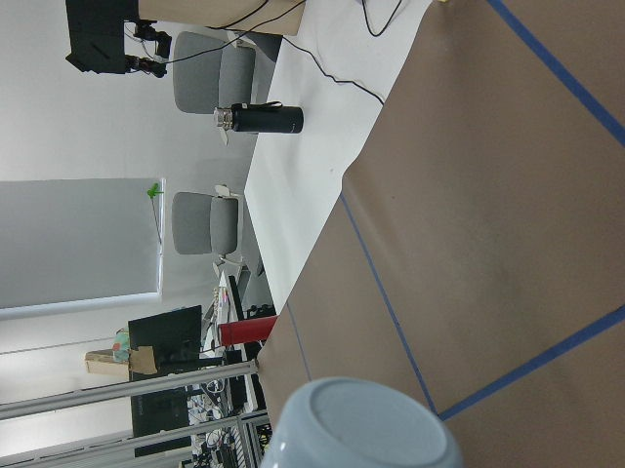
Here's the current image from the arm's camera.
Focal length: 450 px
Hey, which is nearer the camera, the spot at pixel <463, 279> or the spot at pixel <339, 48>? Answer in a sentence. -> I'd say the spot at pixel <463, 279>.
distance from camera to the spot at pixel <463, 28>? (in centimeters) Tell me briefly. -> 50.4 cm or so.
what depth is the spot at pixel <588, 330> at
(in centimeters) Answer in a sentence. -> The spot at pixel <588, 330> sits about 39.4 cm away.
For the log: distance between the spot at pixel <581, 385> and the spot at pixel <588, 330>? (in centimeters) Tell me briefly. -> Best guess: 5.3 cm.
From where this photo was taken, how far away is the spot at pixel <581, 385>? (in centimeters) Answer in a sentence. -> I'd say 40.3 cm.
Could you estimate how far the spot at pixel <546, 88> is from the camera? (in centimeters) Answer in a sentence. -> The depth is 41.5 cm.
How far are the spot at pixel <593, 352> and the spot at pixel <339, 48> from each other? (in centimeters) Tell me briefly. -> Around 81.2 cm, point to point.
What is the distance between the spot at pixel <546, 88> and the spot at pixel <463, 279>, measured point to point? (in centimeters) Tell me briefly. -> ~22.6 cm
